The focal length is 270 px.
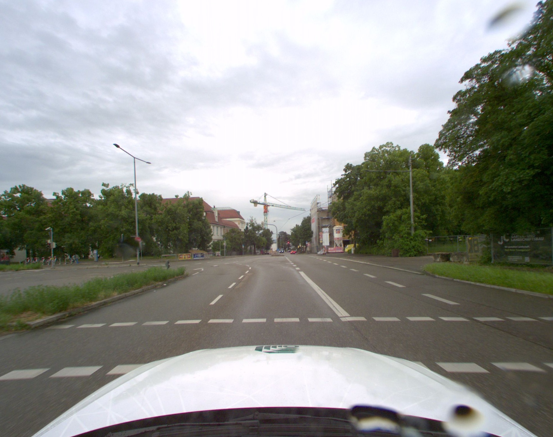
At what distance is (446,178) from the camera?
35.8m

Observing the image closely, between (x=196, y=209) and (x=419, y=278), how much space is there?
162 ft

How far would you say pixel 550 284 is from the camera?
25.4 feet

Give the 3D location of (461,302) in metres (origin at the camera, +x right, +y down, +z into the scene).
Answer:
(4.91, 2.22, 7.05)

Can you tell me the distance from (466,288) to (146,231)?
5366 cm

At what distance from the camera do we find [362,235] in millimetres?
37840

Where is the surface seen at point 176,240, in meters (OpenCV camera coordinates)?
(-18.56, 4.07, 49.52)

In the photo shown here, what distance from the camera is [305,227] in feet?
236

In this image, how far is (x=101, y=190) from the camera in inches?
2093

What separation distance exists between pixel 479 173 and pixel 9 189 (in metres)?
73.8

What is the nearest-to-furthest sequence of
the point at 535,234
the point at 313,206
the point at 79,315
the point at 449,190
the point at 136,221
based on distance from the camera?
the point at 79,315 → the point at 535,234 → the point at 449,190 → the point at 136,221 → the point at 313,206

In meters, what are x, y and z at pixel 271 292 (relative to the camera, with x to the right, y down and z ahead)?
(-0.18, 2.43, 8.73)

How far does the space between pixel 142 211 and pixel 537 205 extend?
5142 cm

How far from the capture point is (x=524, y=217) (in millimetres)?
14009

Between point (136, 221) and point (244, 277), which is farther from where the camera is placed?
point (136, 221)

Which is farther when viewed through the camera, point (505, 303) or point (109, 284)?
point (109, 284)

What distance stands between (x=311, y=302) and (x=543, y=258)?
13638mm

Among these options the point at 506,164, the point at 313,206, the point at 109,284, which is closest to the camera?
the point at 109,284

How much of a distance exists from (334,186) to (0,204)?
53500mm

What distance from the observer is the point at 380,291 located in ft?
28.4

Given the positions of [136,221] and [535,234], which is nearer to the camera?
[535,234]

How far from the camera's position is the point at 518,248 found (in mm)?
14551

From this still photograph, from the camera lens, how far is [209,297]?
835cm
